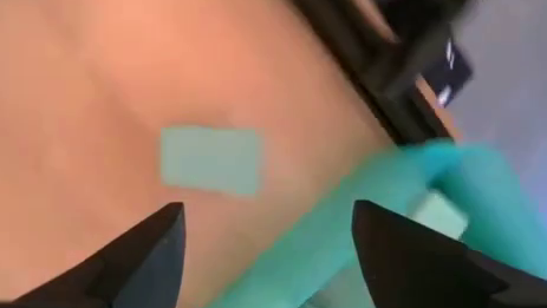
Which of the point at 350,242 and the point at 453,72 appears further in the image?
the point at 453,72

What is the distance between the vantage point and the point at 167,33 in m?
0.186

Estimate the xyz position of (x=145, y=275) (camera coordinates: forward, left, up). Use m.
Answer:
(0.068, 0.023, -0.022)

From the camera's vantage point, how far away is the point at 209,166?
194mm

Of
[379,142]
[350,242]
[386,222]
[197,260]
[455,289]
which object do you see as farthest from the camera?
[379,142]

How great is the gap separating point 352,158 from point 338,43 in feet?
0.211

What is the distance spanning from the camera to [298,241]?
200 mm

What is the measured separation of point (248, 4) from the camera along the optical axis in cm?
19.6

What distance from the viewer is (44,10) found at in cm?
16.9

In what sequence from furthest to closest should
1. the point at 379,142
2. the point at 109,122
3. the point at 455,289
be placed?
the point at 379,142, the point at 109,122, the point at 455,289

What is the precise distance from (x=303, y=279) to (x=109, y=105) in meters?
0.122

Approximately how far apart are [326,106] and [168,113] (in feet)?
0.280

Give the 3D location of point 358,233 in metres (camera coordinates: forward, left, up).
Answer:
(0.108, -0.023, -0.022)

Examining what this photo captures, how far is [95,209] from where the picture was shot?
0.185 metres

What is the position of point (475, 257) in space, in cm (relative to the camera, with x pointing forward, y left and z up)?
(7.8, -3.9, -2.0)

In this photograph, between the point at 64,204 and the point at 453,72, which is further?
the point at 453,72

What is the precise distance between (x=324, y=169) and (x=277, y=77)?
0.057 meters

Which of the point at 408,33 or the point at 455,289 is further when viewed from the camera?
the point at 408,33

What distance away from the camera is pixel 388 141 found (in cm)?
22.6

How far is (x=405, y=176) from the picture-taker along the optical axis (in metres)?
0.181

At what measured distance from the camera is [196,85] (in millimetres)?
193

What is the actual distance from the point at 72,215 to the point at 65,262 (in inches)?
0.99

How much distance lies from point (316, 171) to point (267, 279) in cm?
6.5
